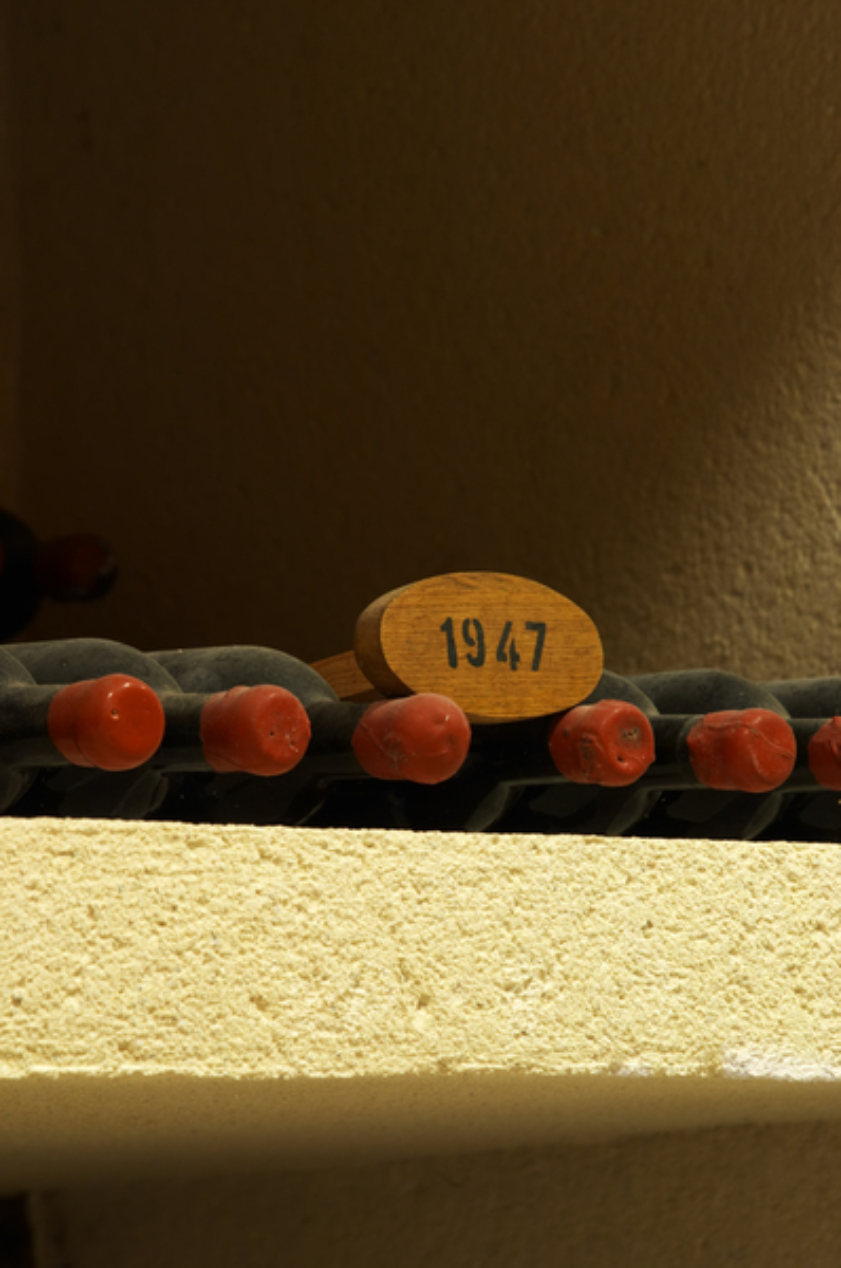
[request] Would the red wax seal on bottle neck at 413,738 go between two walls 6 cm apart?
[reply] yep
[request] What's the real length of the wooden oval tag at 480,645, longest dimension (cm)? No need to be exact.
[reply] I'd put the wooden oval tag at 480,645 at 8 cm.
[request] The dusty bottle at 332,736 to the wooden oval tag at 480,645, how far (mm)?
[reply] 61 mm
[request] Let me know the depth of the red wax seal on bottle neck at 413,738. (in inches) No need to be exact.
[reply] Approximately 25 in.
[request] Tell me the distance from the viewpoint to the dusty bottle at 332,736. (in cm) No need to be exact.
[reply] Roughly 64 cm.
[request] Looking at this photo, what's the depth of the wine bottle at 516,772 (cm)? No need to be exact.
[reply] Around 69 cm.
